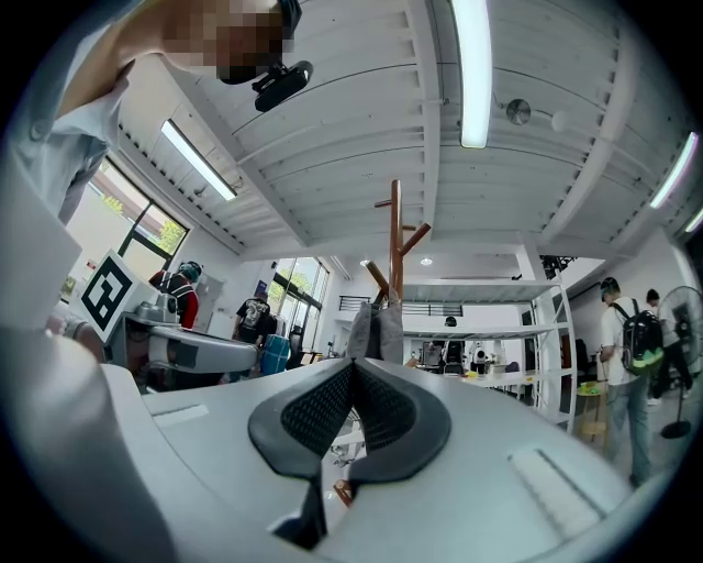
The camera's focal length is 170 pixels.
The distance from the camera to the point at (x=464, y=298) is 1.63 metres.
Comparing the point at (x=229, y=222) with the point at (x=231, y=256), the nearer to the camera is the point at (x=229, y=222).
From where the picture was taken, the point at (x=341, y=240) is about 2.70 metres away.
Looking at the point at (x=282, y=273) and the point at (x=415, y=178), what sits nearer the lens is the point at (x=415, y=178).
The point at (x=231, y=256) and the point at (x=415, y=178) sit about 3.83 metres from each other.
